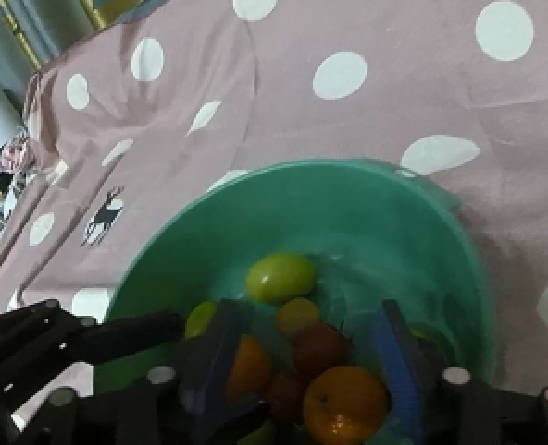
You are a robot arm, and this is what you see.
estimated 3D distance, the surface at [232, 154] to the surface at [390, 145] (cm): 17.7
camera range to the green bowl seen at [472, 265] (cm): 12.1
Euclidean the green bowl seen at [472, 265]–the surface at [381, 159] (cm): 18.8
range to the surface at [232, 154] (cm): 39.0
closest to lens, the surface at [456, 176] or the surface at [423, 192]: surface at [423, 192]
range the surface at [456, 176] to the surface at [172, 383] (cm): 24.5
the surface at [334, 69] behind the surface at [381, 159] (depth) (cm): 9.7
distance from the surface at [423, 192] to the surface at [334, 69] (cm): 29.1
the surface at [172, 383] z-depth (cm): 7.7
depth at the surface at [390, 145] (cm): 30.1
